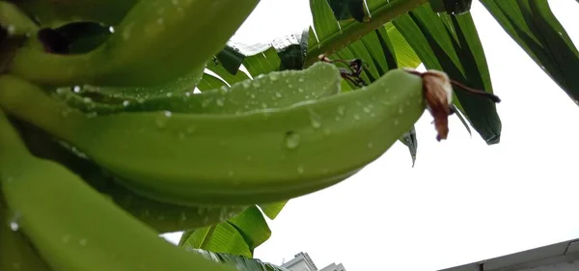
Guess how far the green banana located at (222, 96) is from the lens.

38.3 cm

